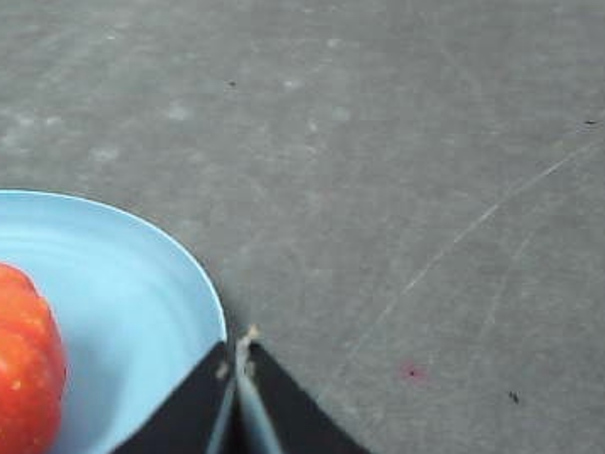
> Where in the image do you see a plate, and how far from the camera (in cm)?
<107, 275>, 32.5 centimetres
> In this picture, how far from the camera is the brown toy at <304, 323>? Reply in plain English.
There isn't a brown toy in this view.
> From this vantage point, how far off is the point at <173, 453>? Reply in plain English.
8.8 centimetres from the camera.
